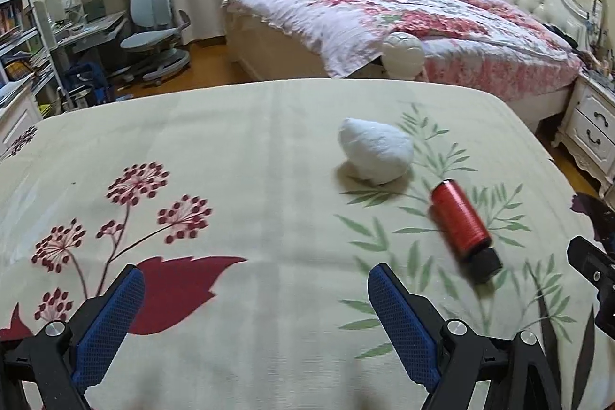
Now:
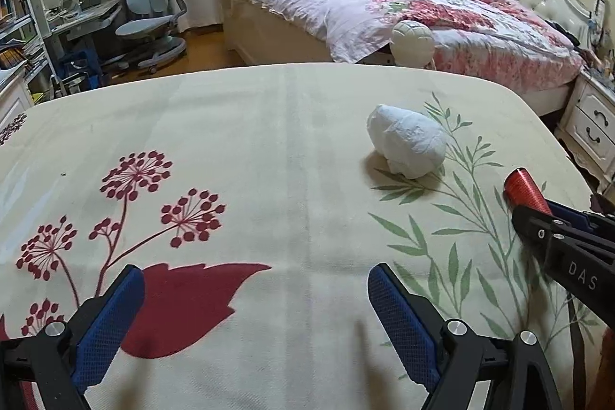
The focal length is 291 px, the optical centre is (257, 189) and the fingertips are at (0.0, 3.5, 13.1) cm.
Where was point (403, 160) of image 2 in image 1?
[370, 167]
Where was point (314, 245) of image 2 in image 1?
[285, 242]
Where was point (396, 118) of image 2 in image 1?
[362, 129]
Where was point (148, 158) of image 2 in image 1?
[148, 168]
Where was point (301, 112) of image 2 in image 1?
[283, 127]
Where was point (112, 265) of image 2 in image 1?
[115, 258]
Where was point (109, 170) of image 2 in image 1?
[114, 179]
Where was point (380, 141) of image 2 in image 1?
[349, 150]
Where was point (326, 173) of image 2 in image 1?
[301, 180]
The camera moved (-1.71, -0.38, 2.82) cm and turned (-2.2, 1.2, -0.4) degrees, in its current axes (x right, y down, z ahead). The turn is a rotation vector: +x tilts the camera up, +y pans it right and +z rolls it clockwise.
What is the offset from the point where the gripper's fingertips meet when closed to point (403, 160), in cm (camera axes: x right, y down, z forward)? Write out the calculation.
Same point in image 1: (370, 167)
Lens distortion: too large to triangulate
Depth by eye ≈ 16.2 cm
Right of the camera ≈ 9.0 cm
Down from the camera ≈ -1.8 cm
Offset = (right, down, depth) − fingertips = (9.0, -1.8, 16.2) − (0.0, 3.5, 13.1) = (9.0, -5.3, 3.1) cm
Between the fingers? no
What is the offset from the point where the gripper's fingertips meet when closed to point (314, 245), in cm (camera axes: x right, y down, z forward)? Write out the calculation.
Same point in image 1: (285, 242)
Lens distortion: small
With the camera's turn undone = (285, 242) rotated by (2.2, -1.2, 0.4) degrees = (278, 231)
Disparity in x = 278 − 314 = -36 px
Pixels from centre = 278 − 257 = 21 px
Depth = (focal length × move right − pixels from centre × move ahead) / disparity = (291 × (-1.71) − 21 × 2.82) / (-36) = (-497.61 − 59.22) / (-36) = -556.83 / (-36) = 15.5 cm
Right of the camera = (x − centre x) × depth / focal length = (314 − 257) × 15.5 / 291 = 3.0 cm
Down from the camera = (y − centre y) × depth / focal length = (245 − 189) × 15.5 / 291 = 3.0 cm
Offset = (right, down, depth) − fingertips = (3.0, 3.0, 15.5) − (0.0, 3.5, 13.1) = (3.0, -0.5, 2.4) cm
Between the fingers? no
